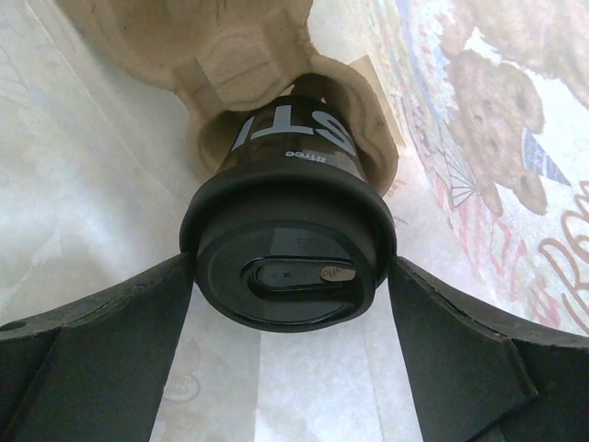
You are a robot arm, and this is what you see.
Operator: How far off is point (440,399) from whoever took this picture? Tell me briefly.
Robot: Its depth is about 9.4 cm.
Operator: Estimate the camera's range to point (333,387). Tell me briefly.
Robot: Approximately 29.9 cm.
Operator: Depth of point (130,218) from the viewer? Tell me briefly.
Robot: Roughly 20.5 cm from the viewpoint.
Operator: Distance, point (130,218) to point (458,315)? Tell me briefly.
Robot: Roughly 18.2 cm.
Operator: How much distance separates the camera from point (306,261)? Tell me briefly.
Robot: It's 13.4 cm away.
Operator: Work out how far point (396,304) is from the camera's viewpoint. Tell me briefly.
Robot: Point (396,304) sits about 13.9 cm away.
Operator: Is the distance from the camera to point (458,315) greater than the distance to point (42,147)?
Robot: no
